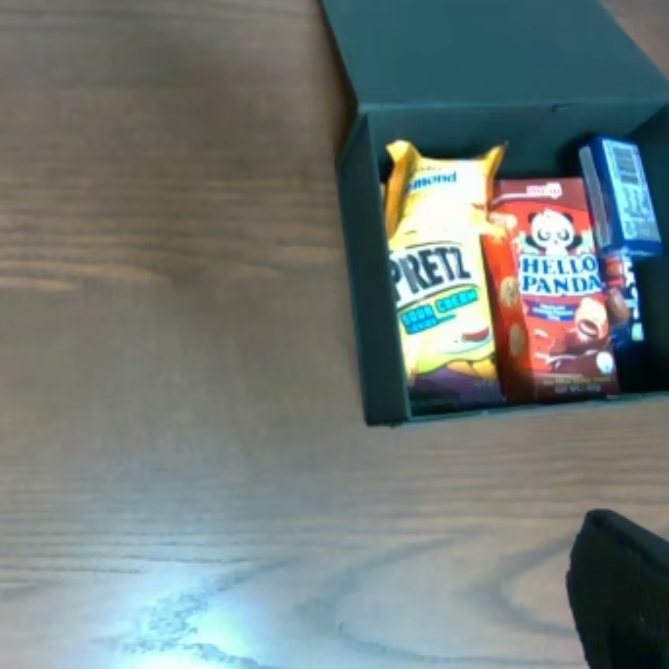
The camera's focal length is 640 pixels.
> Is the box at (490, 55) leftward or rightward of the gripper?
Right.
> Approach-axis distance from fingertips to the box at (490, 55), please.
About 0.367 meters.
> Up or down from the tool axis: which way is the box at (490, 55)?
Up.
